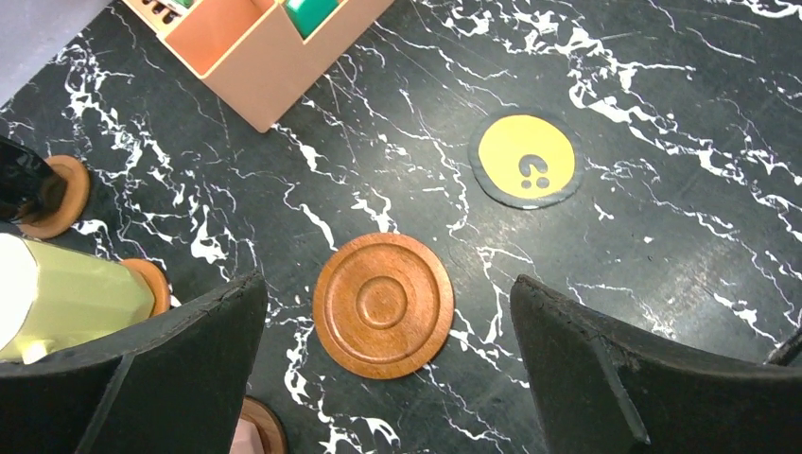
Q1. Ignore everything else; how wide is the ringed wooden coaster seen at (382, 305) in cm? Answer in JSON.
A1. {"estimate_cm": 10.8}

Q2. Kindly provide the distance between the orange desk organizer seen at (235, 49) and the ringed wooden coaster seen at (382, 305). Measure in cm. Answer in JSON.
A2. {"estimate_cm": 22.3}

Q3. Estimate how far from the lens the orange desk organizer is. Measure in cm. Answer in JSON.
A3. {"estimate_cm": 30.5}

